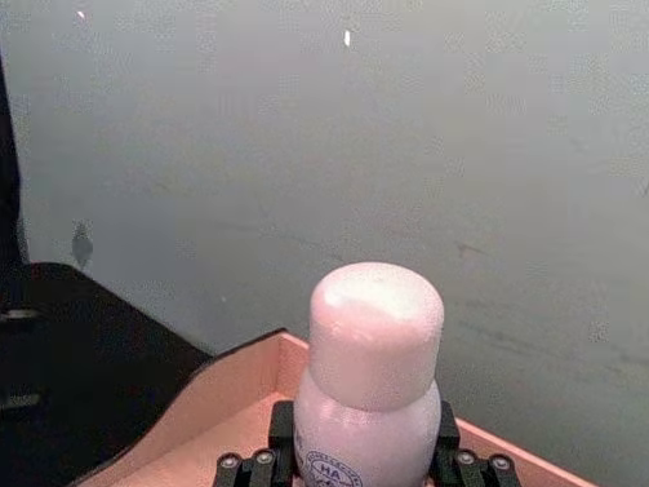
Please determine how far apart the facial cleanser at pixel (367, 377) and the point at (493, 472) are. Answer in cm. About 4.8 cm.
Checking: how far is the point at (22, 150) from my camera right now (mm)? About 875 mm.
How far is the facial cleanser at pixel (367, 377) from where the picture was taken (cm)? About 11.6 cm.
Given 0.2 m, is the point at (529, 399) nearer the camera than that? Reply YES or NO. NO.
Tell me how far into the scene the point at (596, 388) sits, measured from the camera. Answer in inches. About 13.2 in.
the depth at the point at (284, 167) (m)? About 0.486 m.
